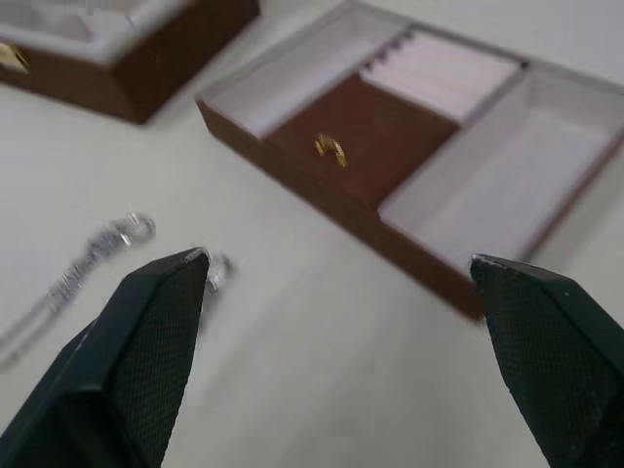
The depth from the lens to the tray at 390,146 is 19 cm.
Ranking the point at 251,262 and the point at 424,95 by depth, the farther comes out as the point at 424,95.
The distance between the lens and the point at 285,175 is 21 cm.
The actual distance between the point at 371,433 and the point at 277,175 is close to 14 cm.
